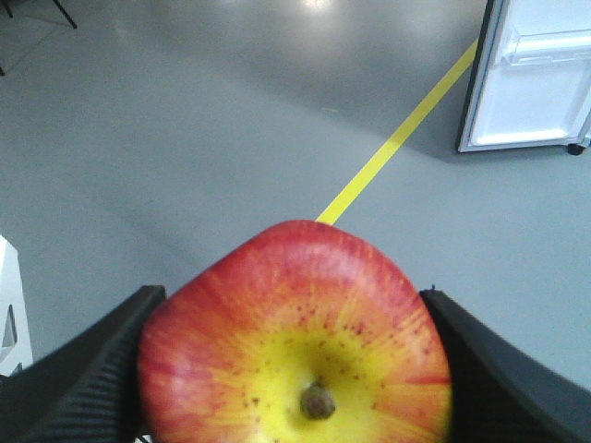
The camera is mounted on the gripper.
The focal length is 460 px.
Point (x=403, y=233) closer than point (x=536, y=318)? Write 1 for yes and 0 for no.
0
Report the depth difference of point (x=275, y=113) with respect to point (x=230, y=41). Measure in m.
about -0.41 m
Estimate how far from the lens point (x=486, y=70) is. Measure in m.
about 1.25 m
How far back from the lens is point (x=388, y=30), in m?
about 2.13 m
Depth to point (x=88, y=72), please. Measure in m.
about 2.17 m
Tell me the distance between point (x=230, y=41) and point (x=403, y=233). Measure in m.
about 1.38 m
